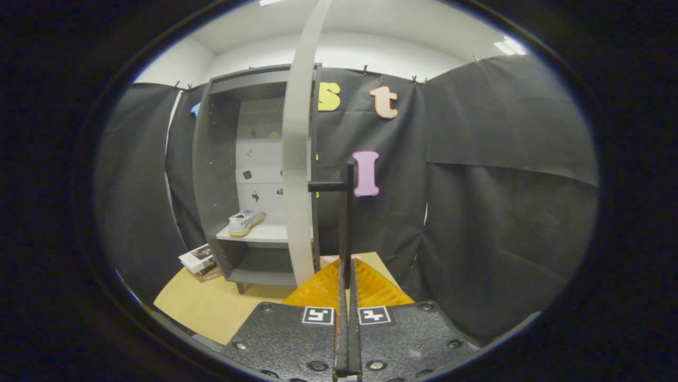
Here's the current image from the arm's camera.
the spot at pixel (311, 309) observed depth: 55 mm
